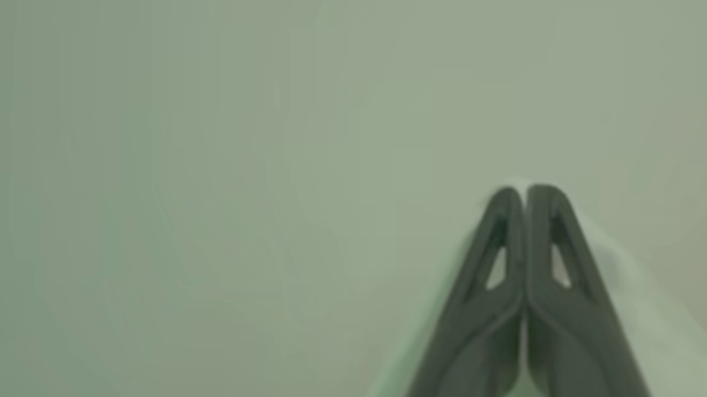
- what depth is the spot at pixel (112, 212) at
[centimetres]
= 20.3
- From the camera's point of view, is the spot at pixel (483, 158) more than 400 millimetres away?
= No
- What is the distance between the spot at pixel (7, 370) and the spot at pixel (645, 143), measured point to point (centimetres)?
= 21.1
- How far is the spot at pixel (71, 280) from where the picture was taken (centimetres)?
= 20.5
